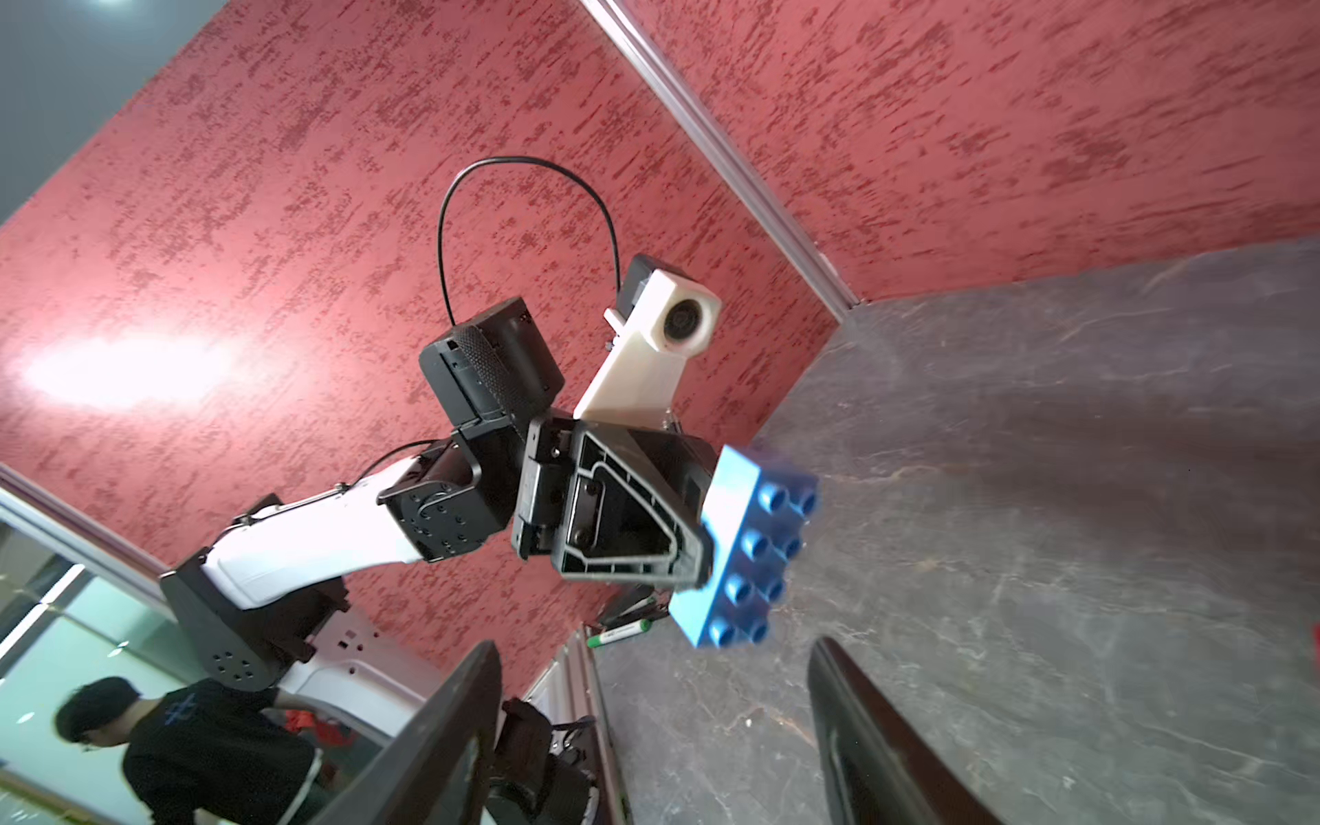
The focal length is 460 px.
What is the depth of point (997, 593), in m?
0.349
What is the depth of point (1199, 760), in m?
0.232
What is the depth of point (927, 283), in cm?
69.6
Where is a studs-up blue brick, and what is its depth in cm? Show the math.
Pixel: (763, 493)
Opposite edges: (709, 646), (775, 459)
Size in the image = sqrt((775 - 709)^2 + (646 - 459)^2) = 198 px
Real size ≈ 6.4 cm
Distance from the camera = focal length * real size / size in the image = 460 * 6.4 / 198 = 14.9 cm
